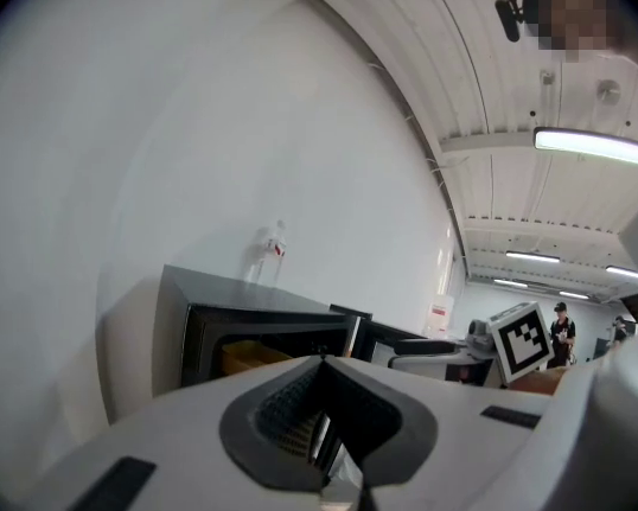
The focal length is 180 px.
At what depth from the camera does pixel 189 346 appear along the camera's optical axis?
14.9cm

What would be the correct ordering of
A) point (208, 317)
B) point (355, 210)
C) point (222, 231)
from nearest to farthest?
point (208, 317) → point (222, 231) → point (355, 210)

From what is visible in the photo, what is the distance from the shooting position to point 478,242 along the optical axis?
3181 millimetres

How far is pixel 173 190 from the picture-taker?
404 millimetres

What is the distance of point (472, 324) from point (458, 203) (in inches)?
121.41

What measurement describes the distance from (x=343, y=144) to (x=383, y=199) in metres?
0.467

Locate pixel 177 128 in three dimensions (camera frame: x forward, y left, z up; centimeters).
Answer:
(37.6, 40.0, 37.1)

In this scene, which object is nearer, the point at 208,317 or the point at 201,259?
the point at 208,317

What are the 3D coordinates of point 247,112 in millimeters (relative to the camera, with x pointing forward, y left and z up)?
(513, 246, 504)

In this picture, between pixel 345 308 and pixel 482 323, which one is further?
pixel 345 308

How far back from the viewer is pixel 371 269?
110.3 cm

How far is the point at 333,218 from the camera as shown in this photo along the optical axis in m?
0.846

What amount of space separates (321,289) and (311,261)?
155 mm

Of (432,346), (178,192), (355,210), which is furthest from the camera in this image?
(355,210)

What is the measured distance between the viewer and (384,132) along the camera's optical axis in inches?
44.21

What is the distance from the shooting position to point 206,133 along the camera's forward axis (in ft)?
1.445

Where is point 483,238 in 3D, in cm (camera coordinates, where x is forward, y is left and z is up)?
(298.6, -344.4, 41.3)

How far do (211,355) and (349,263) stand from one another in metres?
0.833

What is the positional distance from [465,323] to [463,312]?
0.294 meters

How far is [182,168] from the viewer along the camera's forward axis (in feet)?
1.348

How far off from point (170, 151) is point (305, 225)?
0.534 metres

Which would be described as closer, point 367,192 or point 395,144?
point 367,192

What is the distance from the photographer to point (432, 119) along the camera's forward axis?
4.586 ft
